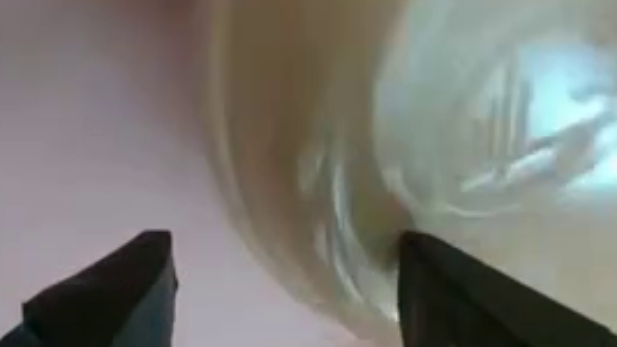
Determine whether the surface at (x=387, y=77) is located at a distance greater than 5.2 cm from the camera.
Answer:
Yes.
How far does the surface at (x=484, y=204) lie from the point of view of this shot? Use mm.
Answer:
About 124 mm from the camera.
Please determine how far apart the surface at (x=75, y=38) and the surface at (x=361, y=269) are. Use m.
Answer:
Straight line: 0.060 m.
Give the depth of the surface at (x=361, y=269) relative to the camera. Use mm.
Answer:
Roughly 120 mm from the viewpoint.
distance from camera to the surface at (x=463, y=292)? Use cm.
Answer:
8.5 cm or so.
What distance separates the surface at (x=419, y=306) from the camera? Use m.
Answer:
About 0.094 m.
